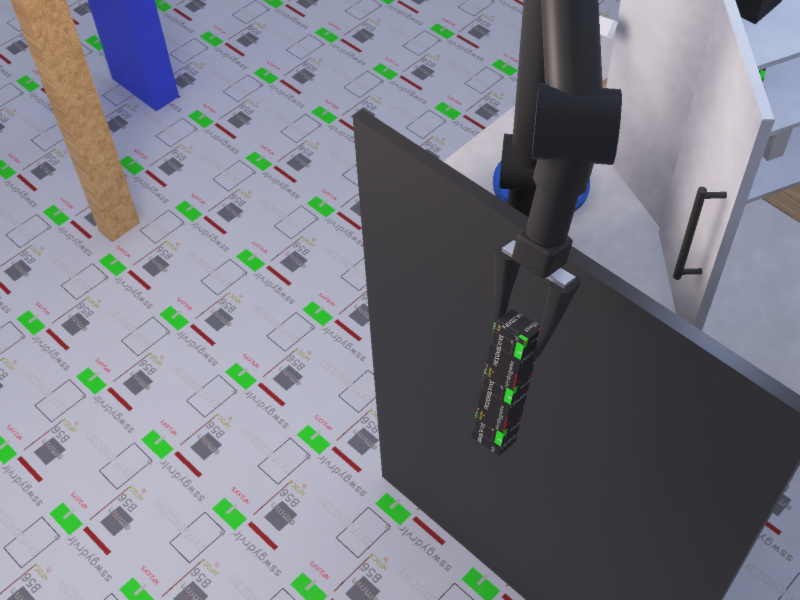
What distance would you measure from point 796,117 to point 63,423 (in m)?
1.710

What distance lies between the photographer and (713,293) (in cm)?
137.5

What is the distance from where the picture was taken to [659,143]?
1541mm

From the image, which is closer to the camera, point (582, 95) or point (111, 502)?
point (582, 95)

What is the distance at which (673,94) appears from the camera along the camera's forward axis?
1460mm

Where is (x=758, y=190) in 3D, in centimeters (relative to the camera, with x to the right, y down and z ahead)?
(55.9, -17.1, 165.5)

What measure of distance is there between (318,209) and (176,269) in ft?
1.328

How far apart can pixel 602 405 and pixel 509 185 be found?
331 millimetres

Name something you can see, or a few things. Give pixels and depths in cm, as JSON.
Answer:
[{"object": "box", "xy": [505, 381], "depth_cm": 128.1}]

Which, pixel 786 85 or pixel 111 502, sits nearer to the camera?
pixel 786 85

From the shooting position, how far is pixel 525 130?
4.485 feet

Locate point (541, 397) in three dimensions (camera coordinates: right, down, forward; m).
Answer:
(0.212, 0.146, 1.588)

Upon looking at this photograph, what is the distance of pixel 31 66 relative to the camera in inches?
125.95

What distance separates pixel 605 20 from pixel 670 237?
0.324 meters

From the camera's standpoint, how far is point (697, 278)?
55.30 inches

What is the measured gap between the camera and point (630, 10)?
149.3 cm

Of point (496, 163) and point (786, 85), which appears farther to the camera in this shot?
point (496, 163)

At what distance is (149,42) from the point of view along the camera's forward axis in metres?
2.894
